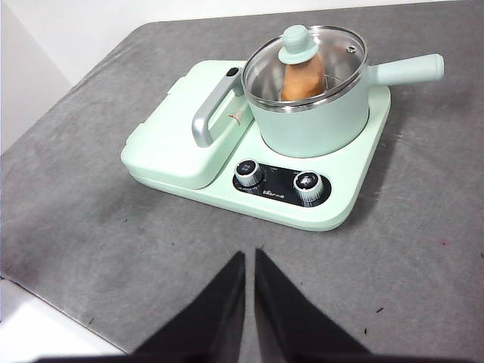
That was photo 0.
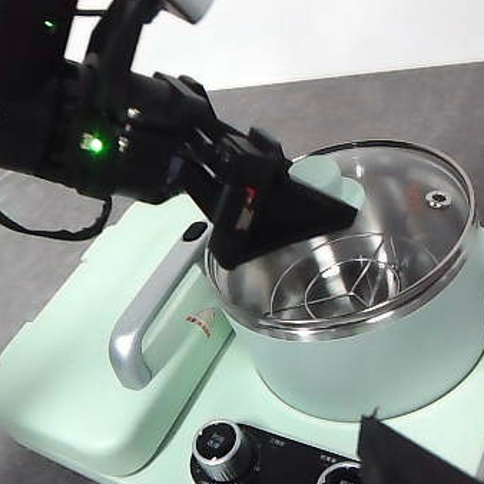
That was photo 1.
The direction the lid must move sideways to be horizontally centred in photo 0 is left.
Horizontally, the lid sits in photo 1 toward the right.
